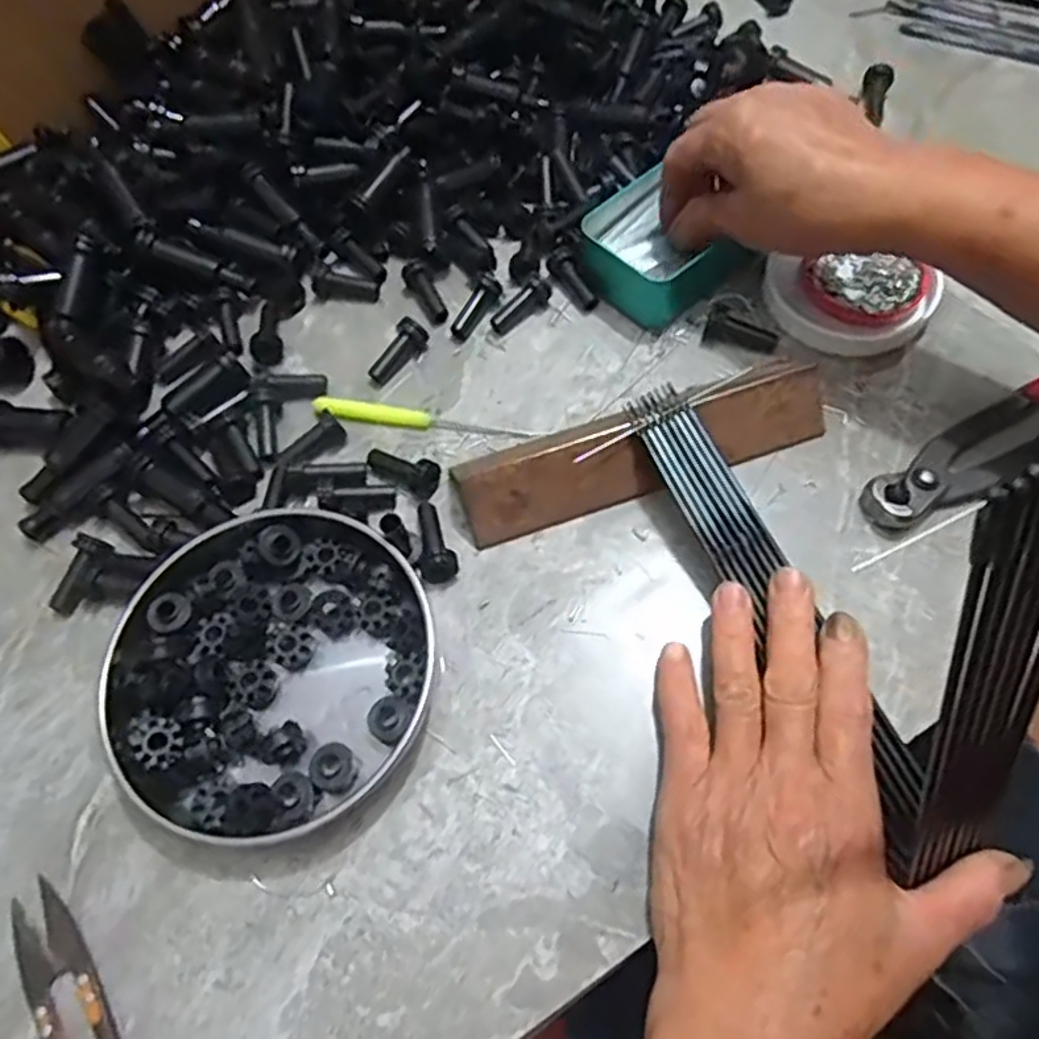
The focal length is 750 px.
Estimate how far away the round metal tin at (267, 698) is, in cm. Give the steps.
Endpoints: (98, 680), (435, 680)
True size: about 14.7 cm
Size in pixels = 435 - 98 = 337 px
Distance = focal length * true size / size in pixels = 750 * 14.7 / 337 = 32.7 cm
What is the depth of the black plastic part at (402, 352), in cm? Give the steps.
Endpoints: (419, 323), (380, 387)
True size: about 4.1 cm
Size in pixels = sqrt((419 - 380)^2 + (387 - 323)^2) = 75 px
Distance = focal length * true size / size in pixels = 750 * 4.1 / 75 = 41.0 cm
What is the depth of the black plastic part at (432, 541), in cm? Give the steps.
Endpoints: (419, 502), (446, 583)
True size: about 4.0 cm
Size in pixels = sqrt((446 - 419)^2 + (583 - 502)^2) = 85 px
Distance = focal length * true size / size in pixels = 750 * 4.0 / 85 = 35.3 cm
